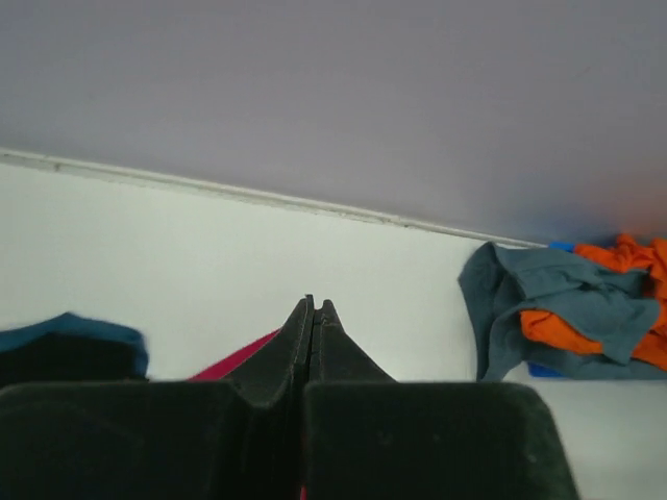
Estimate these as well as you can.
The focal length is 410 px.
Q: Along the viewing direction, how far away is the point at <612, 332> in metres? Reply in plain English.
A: It's 0.58 m away.
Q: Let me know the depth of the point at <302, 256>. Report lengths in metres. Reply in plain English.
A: Around 0.57 m.
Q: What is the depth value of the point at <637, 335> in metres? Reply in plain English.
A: 0.58 m or so.
